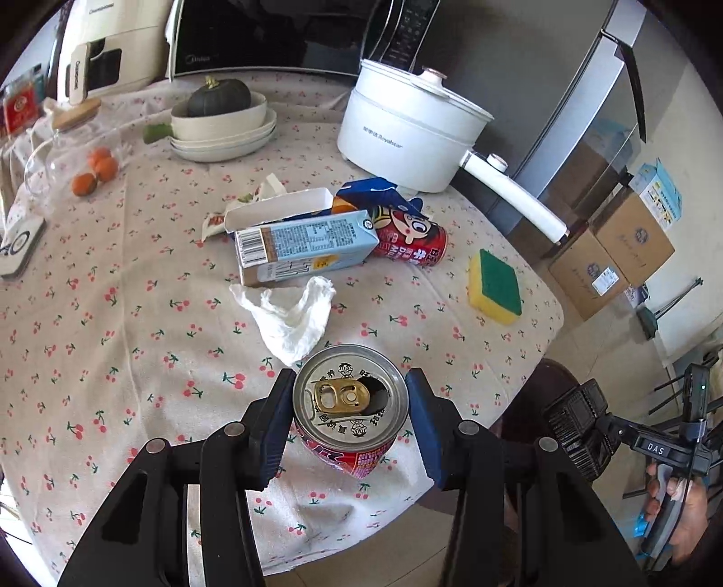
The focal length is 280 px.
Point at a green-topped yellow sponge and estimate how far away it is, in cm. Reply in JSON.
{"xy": [493, 280], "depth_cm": 29.1}
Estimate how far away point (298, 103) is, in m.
0.434
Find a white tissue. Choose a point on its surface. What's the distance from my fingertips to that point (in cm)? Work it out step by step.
Where the fingertips would meet: at (353, 377), depth: about 13.1 cm
White tissue: at (292, 316), depth: about 20.3 cm
Ahead = object depth - fingertip depth = 20.3 - 13.1 = 7.2 cm
Right of the fingertips: about -4.5 cm
Down from the fingertips: about -2.6 cm
Distance = sqrt(ahead^2 + right^2 + down^2) = sqrt(7.2^2 + (-4.5)^2 + (-2.6)^2) = 8.9 cm
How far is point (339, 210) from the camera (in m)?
0.243
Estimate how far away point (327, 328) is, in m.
0.231
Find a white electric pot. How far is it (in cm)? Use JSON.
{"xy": [410, 131], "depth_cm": 32.2}
